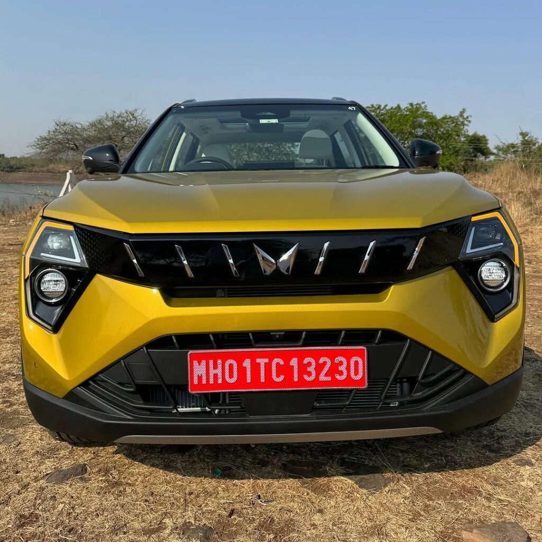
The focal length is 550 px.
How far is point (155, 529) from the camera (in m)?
1.670
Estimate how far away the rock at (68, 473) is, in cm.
200.0
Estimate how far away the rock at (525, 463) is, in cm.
205.5
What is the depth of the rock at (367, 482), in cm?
192.4
